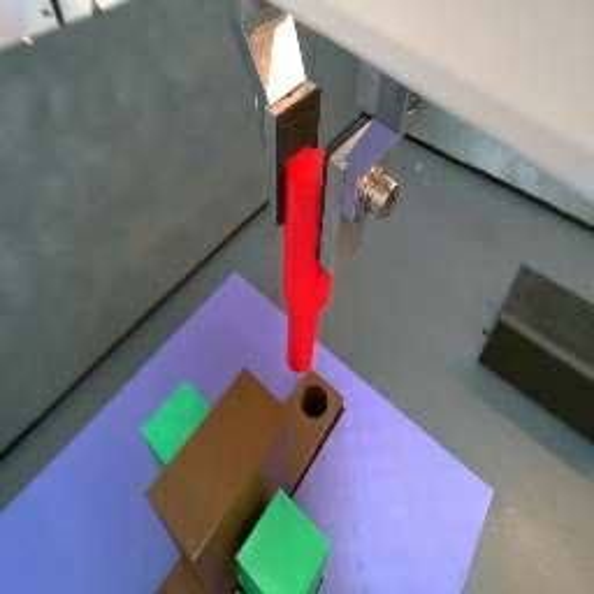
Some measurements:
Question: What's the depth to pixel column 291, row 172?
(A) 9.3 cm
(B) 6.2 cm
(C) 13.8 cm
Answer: (C)

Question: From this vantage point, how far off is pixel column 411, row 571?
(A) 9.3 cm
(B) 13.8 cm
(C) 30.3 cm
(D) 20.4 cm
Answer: (D)

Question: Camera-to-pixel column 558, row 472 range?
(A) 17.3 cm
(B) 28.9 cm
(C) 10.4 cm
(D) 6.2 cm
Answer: (B)

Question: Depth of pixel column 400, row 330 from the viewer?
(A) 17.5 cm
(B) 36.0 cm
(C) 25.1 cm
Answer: (B)

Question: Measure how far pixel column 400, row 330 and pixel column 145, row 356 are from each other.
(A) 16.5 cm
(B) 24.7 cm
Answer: (B)

